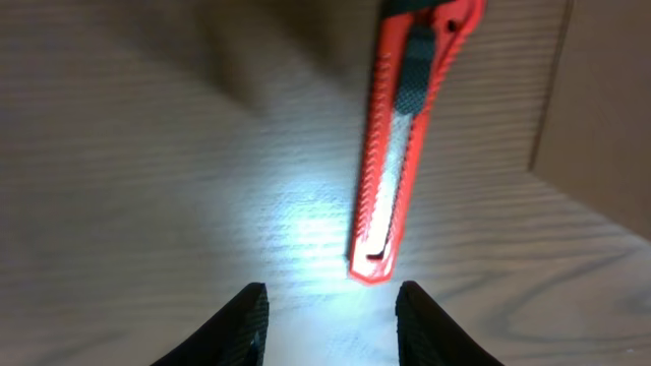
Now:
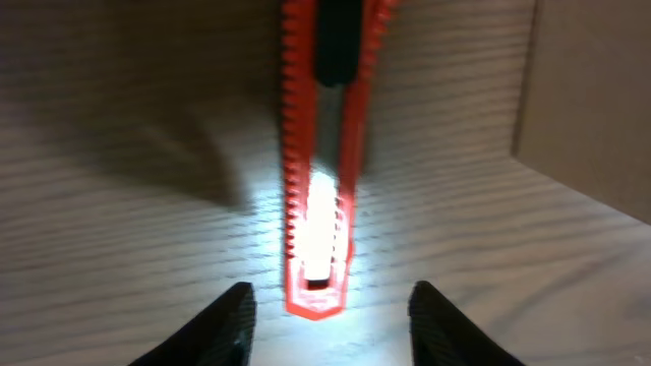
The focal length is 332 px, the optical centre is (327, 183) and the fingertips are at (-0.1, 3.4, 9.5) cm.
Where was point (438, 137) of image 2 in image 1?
[472, 153]
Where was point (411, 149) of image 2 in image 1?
[451, 161]
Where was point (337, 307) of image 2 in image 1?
[385, 276]
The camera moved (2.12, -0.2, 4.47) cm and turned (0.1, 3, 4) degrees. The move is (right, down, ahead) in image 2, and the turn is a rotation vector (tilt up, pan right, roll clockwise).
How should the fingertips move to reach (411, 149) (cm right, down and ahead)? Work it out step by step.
Match in image 1: (451, 161)
Lens distortion: small
Corrected for the turn = (451, 161) rotated by (-0.1, -3, -4) degrees = (430, 154)
Parallax in x = 430 - 411 = 19 px
Pixels from centre = 430 - 327 = 103 px
Depth = (focal length · move right - pixels from centre · move ahead) / parallax = (332 · 2.12 - 103 · 4.47) / 19 = (703.84 - 460.41) / 19 = 243.43 / 19 = 12.8 cm
Right of the camera = (x - centre x) · depth / focal length = (411 - 327) · 12.8 / 332 = 3.2 cm
Down from the camera = (y - centre y) · depth / focal length = (149 - 183) · 12.8 / 332 = -1.3 cm
Offset = (right, down, depth) - fingertips = (3.2, -1.3, 12.8) - (-0.1, 3.4, 9.5) = (3.3, -4.7, 3.3) cm
Would the fingertips close on that exact spot? no
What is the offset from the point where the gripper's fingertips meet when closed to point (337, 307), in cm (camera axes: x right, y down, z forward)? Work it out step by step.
Match in image 1: (385, 276)
Lens distortion: small
Corrected for the turn = (385, 276) rotated by (-0.1, -3, -4) degrees = (374, 272)
Parallax in x = 374 - 337 = 37 px
Pixels from centre = 374 - 327 = 47 px
Depth = (focal length · move right - pixels from centre · move ahead) / parallax = (332 · 2.12 - 47 · 4.47) / 37 = (703.84 - 210.09) / 37 = 493.75 / 37 = 13.3 cm
Right of the camera = (x - centre x) · depth / focal length = (337 - 327) · 13.3 / 332 = 0.4 cm
Down from the camera = (y - centre y) · depth / focal length = (307 - 183) · 13.3 / 332 = 5.0 cm
Offset = (right, down, depth) - fingertips = (0.4, 5.0, 13.3) - (-0.1, 3.4, 9.5) = (0.5, 1.6, 3.8) cm
Would the fingertips close on that exact spot? no
